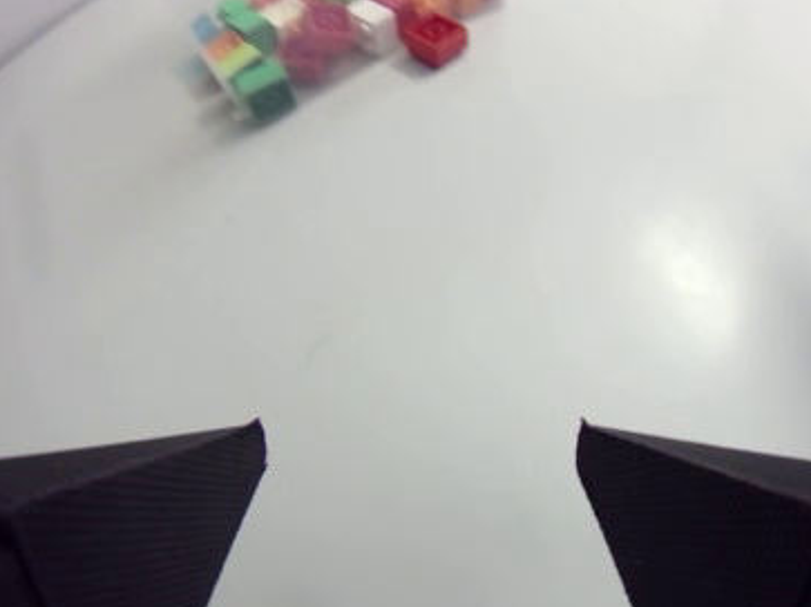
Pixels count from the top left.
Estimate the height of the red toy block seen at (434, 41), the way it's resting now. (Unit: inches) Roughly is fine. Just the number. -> 1
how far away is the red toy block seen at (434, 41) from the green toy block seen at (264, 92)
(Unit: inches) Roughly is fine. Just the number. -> 5
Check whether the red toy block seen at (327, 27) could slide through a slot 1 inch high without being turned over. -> No
